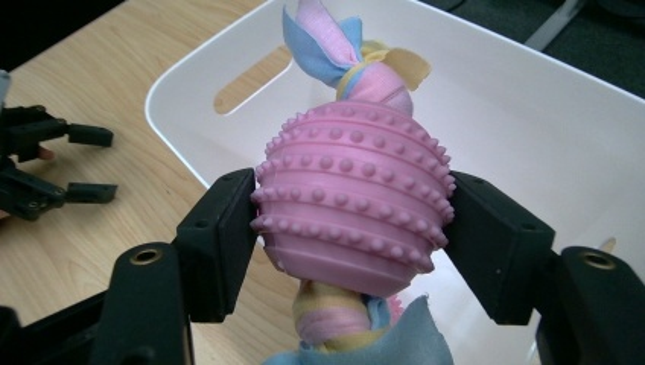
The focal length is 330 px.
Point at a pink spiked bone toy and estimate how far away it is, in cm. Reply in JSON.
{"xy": [350, 196], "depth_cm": 7.4}
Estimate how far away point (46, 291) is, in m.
0.30
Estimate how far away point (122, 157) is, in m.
0.37
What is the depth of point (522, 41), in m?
1.33
